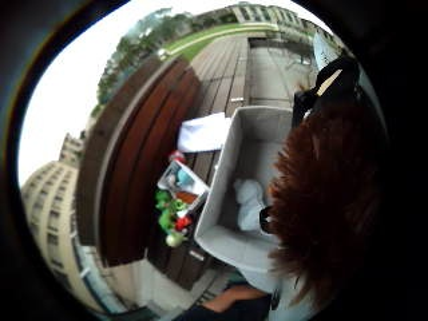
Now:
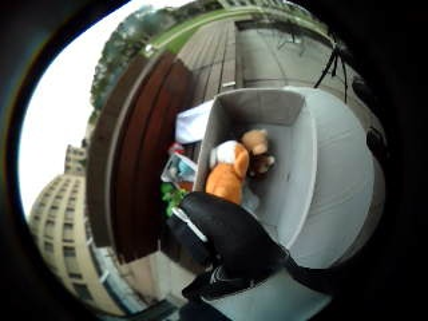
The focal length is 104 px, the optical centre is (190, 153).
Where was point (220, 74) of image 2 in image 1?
[229, 88]
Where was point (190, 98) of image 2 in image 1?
[197, 108]
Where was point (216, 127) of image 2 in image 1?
[233, 141]
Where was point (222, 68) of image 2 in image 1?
[232, 83]
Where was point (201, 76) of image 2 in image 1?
[210, 88]
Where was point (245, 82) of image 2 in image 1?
[251, 99]
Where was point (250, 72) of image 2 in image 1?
[257, 90]
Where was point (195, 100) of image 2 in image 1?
[202, 111]
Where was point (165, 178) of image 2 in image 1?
[161, 185]
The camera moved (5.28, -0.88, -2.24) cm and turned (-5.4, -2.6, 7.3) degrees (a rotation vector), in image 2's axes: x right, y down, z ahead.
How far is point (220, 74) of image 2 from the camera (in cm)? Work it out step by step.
In image 1: (229, 88)
Lens distortion: too large to triangulate
Depth by eye ≈ 92.1 cm
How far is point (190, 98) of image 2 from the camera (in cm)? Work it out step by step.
In image 1: (197, 108)
Lens distortion: too large to triangulate
Depth by eye ≈ 105.7 cm
